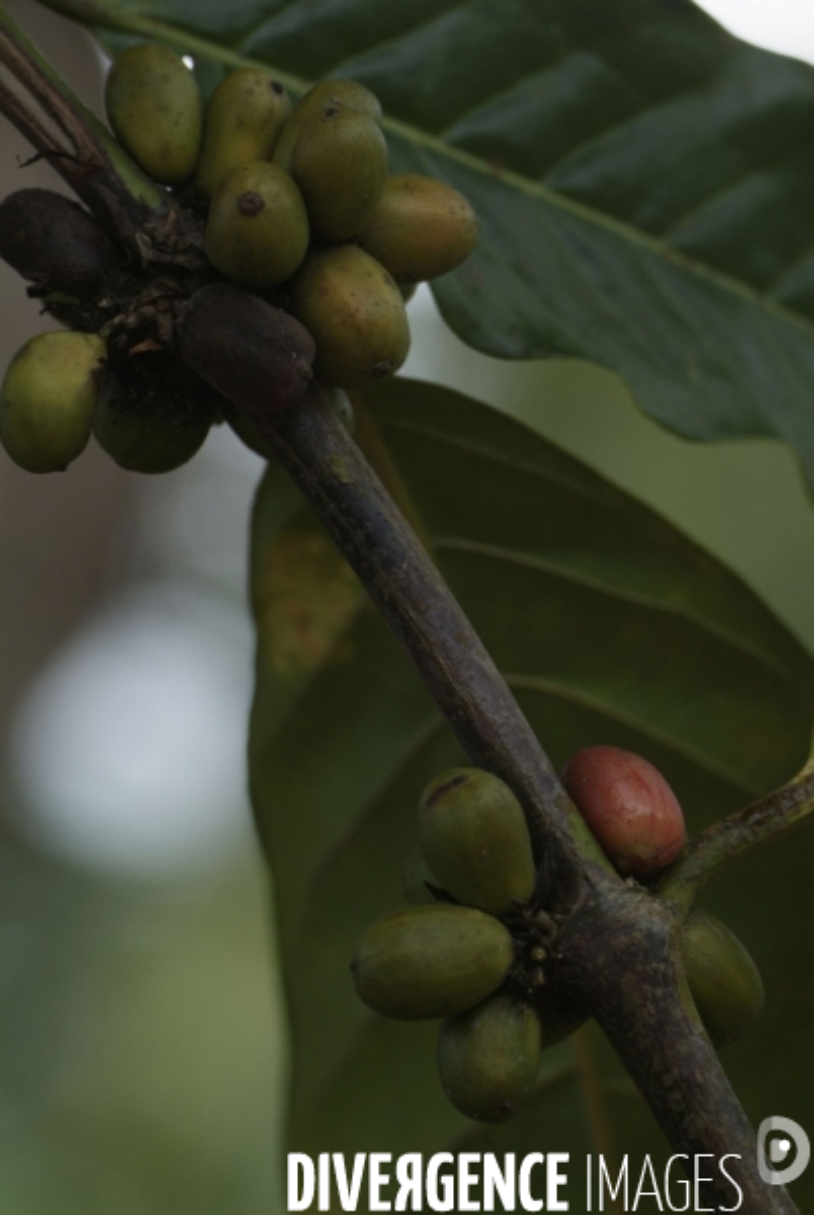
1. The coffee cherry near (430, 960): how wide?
0.010 m, roughly.
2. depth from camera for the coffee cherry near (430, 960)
Close to 0.173 m.
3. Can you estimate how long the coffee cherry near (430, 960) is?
Around 0.015 m, longest side.
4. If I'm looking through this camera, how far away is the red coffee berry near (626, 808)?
Approximately 0.184 m.
